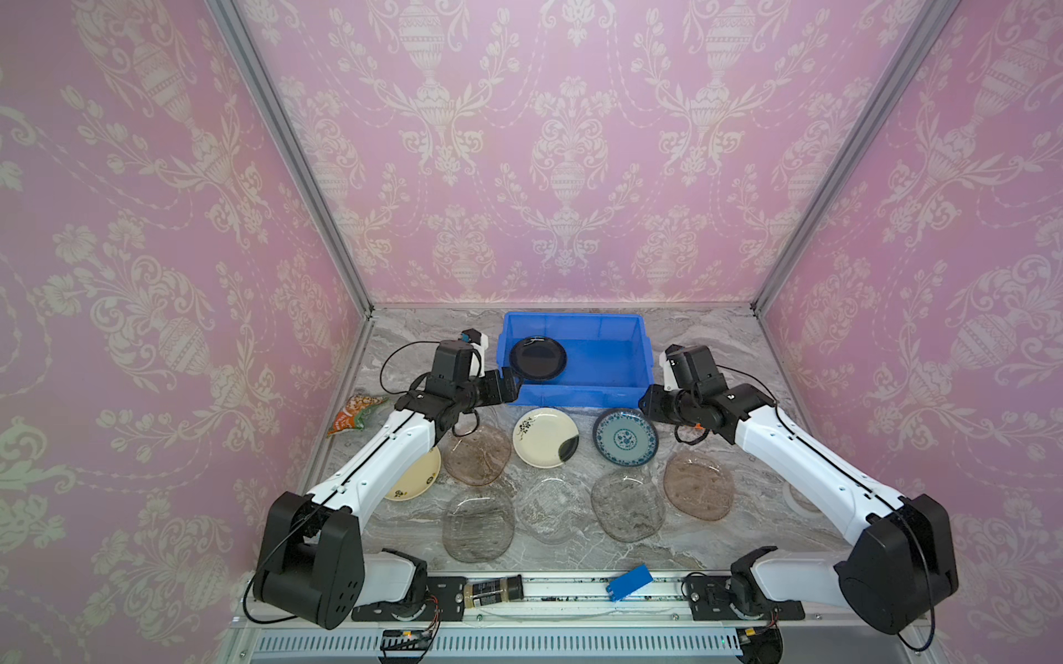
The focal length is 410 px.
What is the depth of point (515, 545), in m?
0.82
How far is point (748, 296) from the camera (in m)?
1.26
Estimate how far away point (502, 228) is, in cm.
106.7
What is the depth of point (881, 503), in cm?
43.3
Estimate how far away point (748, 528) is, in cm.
83.7
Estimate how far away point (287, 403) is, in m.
0.90
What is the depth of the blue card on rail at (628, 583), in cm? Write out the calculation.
Opposite edges: (607, 594), (650, 572)
Actual span ~ 8.8 cm
Apparent span = sqrt((650 - 607)**2 + (594 - 572)**2) = 48 px
Depth = focal length * actual span / apparent span = 410 * 8.8 / 48 = 75.2 cm
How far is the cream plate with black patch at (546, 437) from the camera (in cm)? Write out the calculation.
Opposite edges: (512, 437), (580, 437)
Actual span ~ 15.7 cm
Apparent span = 580 - 512 = 68 px
Depth = focal length * actual span / apparent span = 410 * 15.7 / 68 = 94.7 cm
